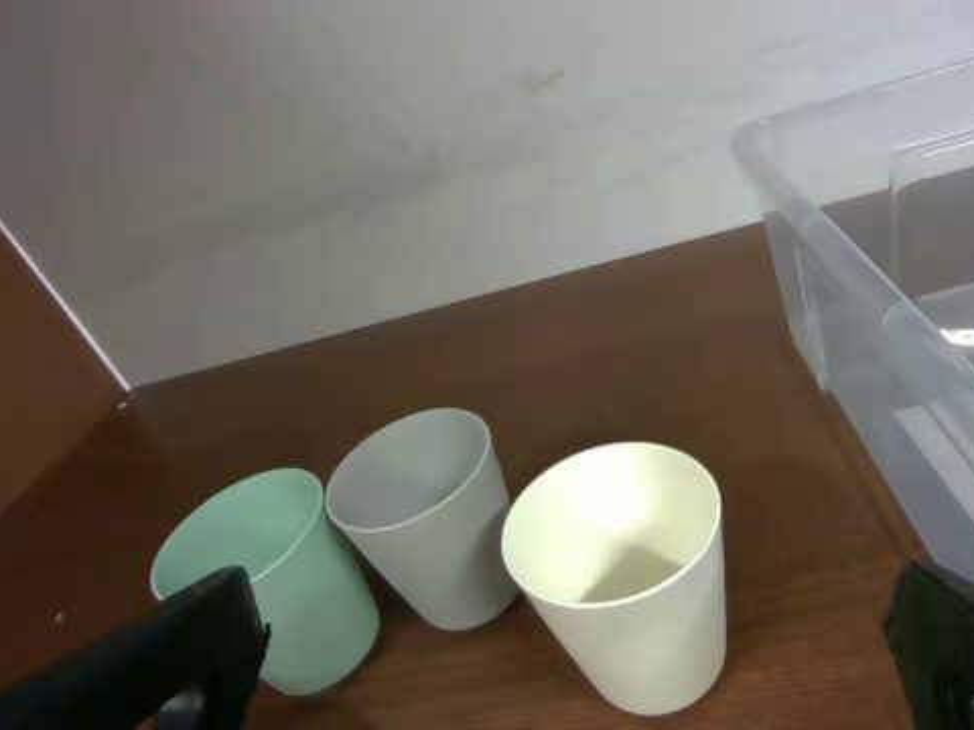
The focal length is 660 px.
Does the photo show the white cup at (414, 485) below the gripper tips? No.
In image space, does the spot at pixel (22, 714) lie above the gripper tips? No.
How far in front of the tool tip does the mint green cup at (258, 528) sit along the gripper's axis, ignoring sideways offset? ~18.5 centimeters.
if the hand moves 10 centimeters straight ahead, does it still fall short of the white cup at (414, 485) Yes.
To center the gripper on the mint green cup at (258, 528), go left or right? Left.
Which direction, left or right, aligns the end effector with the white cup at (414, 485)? Left.
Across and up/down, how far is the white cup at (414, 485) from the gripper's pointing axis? 8.4 centimeters to the left, then 12.7 centimeters down.
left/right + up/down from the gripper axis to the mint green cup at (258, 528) 16.0 centimeters to the left, then 14.2 centimeters down.
